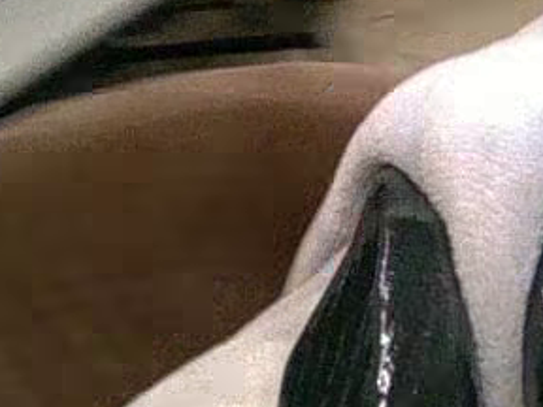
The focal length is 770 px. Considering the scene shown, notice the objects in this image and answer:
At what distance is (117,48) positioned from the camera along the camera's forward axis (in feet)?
2.850

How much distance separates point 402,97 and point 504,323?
33mm

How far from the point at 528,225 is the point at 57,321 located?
20.60 inches

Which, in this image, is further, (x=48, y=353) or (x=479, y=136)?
(x=48, y=353)

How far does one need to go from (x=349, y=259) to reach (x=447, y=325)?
1.1 centimetres

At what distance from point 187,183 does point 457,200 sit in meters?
0.505

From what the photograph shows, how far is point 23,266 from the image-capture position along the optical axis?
0.565m

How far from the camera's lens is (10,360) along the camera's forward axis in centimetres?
55.5

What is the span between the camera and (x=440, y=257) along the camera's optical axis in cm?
7.1

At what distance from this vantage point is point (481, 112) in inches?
3.16

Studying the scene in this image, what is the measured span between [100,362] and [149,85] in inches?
8.27

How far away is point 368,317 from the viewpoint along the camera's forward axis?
0.068 metres

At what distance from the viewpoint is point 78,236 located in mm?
571

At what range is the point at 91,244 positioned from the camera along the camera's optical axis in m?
0.571

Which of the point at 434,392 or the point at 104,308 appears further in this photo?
the point at 104,308

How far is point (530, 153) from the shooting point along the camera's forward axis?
0.076m

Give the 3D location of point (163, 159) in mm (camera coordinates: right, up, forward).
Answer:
(-77, 33, 580)

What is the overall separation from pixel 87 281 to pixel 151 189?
0.248ft

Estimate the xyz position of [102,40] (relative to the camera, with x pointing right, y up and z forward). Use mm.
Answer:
(-178, 175, 852)

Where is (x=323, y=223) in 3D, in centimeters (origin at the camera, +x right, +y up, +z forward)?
(0.8, -0.3, 11.4)

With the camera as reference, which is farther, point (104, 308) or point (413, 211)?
point (104, 308)
